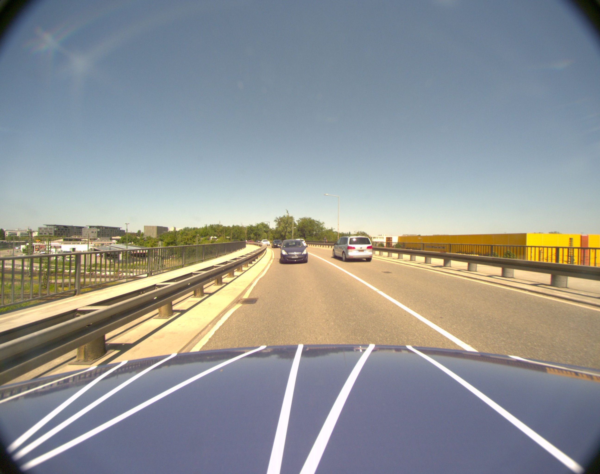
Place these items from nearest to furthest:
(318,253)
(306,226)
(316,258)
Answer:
(316,258) < (318,253) < (306,226)

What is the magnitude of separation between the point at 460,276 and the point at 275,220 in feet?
226

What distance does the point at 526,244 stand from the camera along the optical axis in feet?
259

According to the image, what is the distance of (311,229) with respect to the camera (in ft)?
206

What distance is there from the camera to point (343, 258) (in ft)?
44.6

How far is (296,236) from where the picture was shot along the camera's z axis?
204 feet

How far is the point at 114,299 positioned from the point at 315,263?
391 inches

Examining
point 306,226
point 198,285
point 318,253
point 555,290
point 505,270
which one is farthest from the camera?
point 306,226

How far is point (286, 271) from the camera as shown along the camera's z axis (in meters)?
10.7

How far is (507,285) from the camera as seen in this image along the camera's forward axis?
6.65 m

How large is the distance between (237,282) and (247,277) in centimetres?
104

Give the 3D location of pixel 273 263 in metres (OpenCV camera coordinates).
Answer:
(-1.87, 1.59, 13.95)

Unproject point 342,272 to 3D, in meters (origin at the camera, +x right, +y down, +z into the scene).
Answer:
(1.92, 1.57, 9.88)

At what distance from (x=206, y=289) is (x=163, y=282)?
3328 millimetres

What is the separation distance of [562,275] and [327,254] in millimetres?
16310

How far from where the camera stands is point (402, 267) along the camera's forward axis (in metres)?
11.5

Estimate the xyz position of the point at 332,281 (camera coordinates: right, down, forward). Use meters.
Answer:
(1.21, 1.61, 8.03)

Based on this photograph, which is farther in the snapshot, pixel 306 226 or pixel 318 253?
pixel 306 226

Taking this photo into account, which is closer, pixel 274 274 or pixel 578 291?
pixel 578 291

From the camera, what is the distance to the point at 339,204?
3504 cm

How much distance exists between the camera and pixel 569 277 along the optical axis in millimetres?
5090

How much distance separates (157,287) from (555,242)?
12393 centimetres
